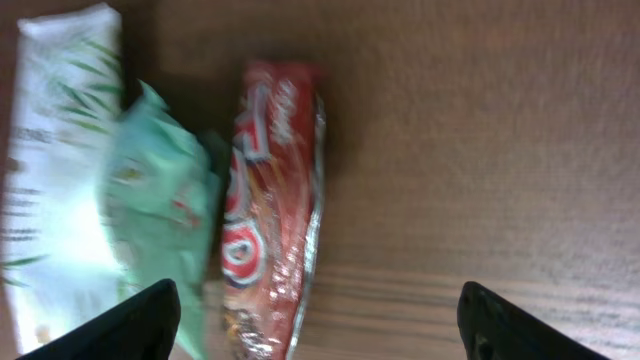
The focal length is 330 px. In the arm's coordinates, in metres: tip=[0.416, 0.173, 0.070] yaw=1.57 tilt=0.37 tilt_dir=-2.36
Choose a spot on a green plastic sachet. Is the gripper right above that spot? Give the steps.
Green plastic sachet: at (163, 188)
Where the gripper would land: (356, 223)
Offset right in the picture ≈ -0.076 m
Offset up in the picture ≈ 0.022 m
Picture right, in the arm's axes = (cos(yaw), sin(yaw)) = (cos(1.57), sin(1.57)) = (0.001, 1.000)
Picture up, in the arm's axes = (-sin(yaw), cos(yaw)) = (-1.000, 0.001)
Move = offset right × picture right + offset up × picture up = -0.076 × (0.001, 1.000) + 0.022 × (-1.000, 0.001) = (-0.022, -0.076) m
Target = tip + move = (0.416, 0.173) + (-0.022, -0.076) = (0.394, 0.097) m
Distance to move = √((-0.022)² + (-0.076)²) = 0.079 m
Lined up (within 0.02 m)? 0.079 ≥ 0.02, so no
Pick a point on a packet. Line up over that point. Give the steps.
Packet: at (274, 194)
Where the gripper would land: (356, 223)
Offset right in the picture ≈ -0.030 m
Offset up in the picture ≈ 0.020 m
Picture right, in the arm's axes = (cos(yaw), sin(yaw)) = (cos(1.57), sin(1.57)) = (0.001, 1.000)
Picture up, in the arm's axes = (-sin(yaw), cos(yaw)) = (-1.000, 0.001)
Move = offset right × picture right + offset up × picture up = -0.030 × (0.001, 1.000) + 0.020 × (-1.000, 0.001) = (-0.020, -0.030) m
Target = tip + move = (0.416, 0.173) + (-0.020, -0.030) = (0.396, 0.143) m
Distance to move = √((-0.020)² + (-0.030)²) = 0.036 m
Lined up to begin with (within 0.02 m)? 0.036 ≥ 0.02, so no
